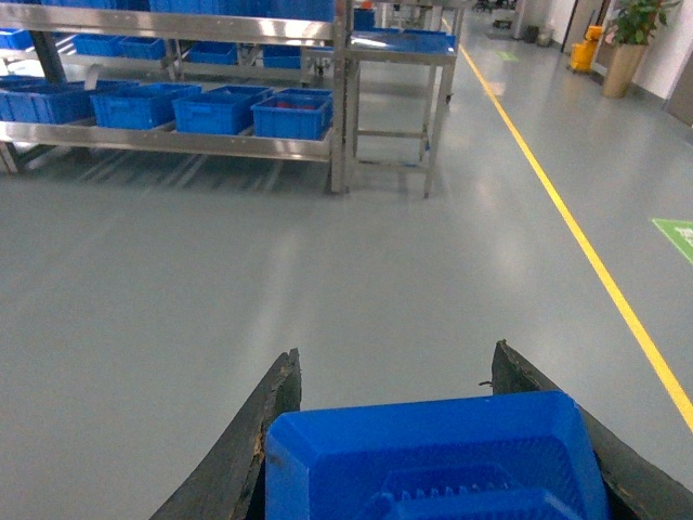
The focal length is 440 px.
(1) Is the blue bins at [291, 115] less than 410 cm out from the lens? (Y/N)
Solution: Y.
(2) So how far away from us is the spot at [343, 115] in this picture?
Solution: Maybe 230 cm.
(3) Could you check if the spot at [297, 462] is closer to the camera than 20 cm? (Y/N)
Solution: Y.
